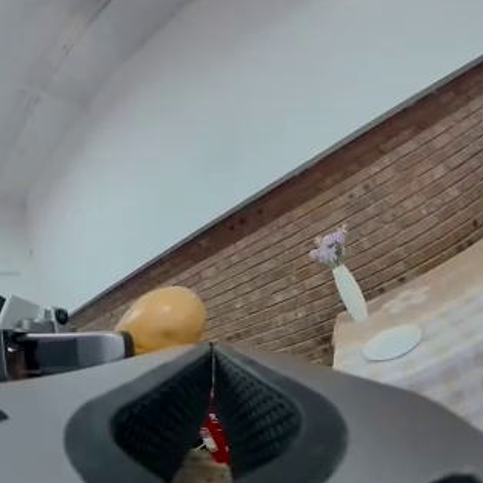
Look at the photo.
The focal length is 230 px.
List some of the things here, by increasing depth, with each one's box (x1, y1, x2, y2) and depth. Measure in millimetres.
white plate: [363, 323, 423, 361], 457 mm
white flower vase: [332, 265, 368, 323], 750 mm

